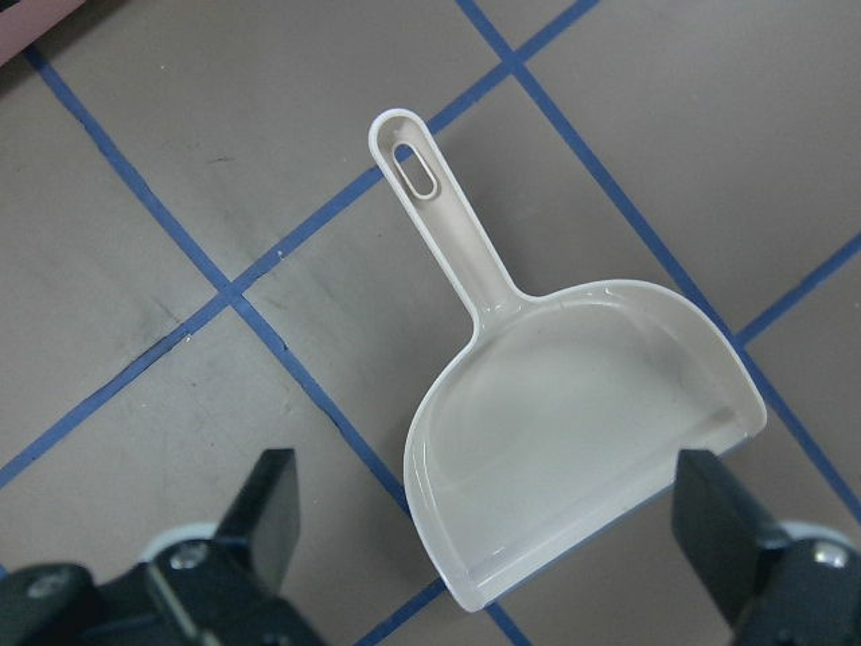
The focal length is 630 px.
The arm's lateral step to align the jaws with the dustpan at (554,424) is 0.059 m to the right.
Along the tool axis, the dustpan sits beyond the tool tip by 0.250 m.
